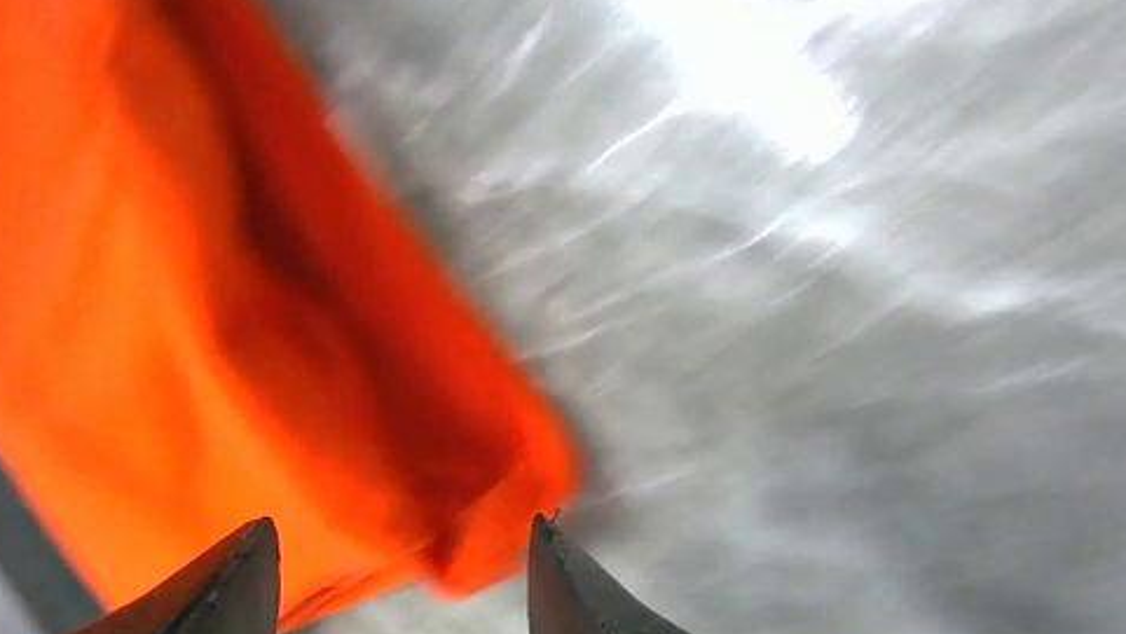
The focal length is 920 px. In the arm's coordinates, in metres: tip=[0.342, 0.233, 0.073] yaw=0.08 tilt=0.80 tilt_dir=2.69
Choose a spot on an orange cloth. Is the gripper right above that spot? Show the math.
Orange cloth: pixel (197, 328)
Spot straight below the gripper: (605, 410)
Error right in the image ≈ -0.076 m
Error up in the image ≈ 0.010 m
Image right, in the arm's axes = (cos(yaw), sin(yaw)) = (cos(0.08), sin(0.08)) = (0.997, 0.080)
Image up, in the arm's axes = (-sin(yaw), cos(yaw)) = (-0.080, 0.997)
Move = error right · image right + error up · image up = -0.076 · (0.997, 0.080) + 0.010 · (-0.080, 0.997) = (-0.077, 0.004) m
Target = tip + move = (0.342, 0.233) + (-0.077, 0.004) = (0.265, 0.237) m
Length of the move = √((-0.077)² + 0.004²) = 0.077 m
Lined up (within 0.02 m)? 0.077 ≥ 0.02, so no
